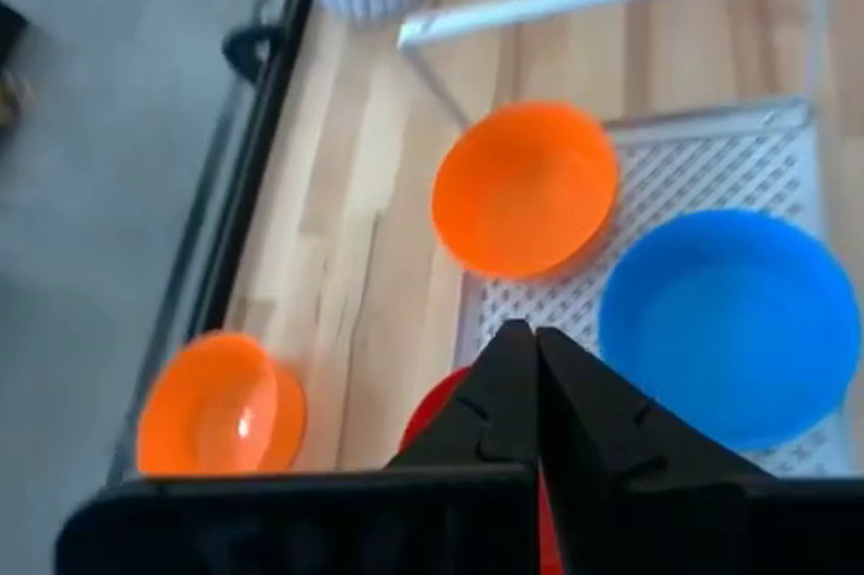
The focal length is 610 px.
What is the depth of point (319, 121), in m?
0.536
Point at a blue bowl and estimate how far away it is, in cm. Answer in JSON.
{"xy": [730, 315], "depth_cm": 33.3}
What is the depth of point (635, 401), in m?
0.075
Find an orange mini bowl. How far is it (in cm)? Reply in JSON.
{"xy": [524, 196], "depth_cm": 41.4}
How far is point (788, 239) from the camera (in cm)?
30.1
